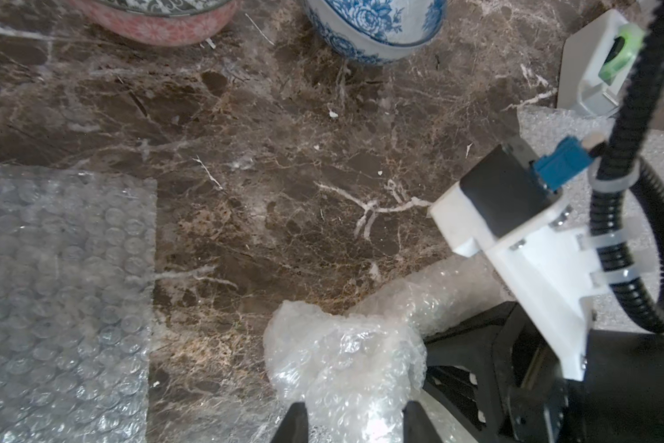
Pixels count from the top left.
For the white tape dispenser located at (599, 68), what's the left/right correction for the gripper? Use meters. Right by 0.27 m.
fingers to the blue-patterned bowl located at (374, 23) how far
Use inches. About 11 in.
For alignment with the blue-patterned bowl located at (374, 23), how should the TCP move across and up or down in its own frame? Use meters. Right by 0.02 m / up by 0.14 m.
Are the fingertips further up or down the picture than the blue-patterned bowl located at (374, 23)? Down.
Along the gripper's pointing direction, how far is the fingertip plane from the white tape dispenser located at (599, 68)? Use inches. About 12 in.
